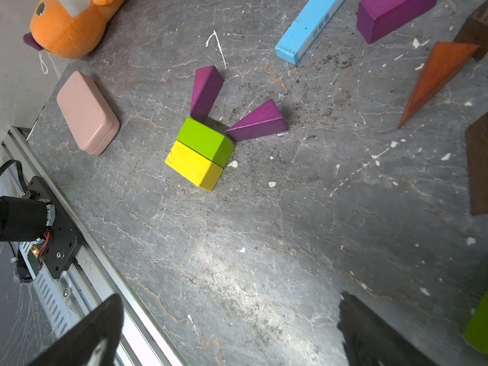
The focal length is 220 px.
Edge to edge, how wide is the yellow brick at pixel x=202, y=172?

roughly 1.1 in

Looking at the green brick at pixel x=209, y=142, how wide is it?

roughly 1.1 in

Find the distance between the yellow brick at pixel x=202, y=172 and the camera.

roughly 9.3 in

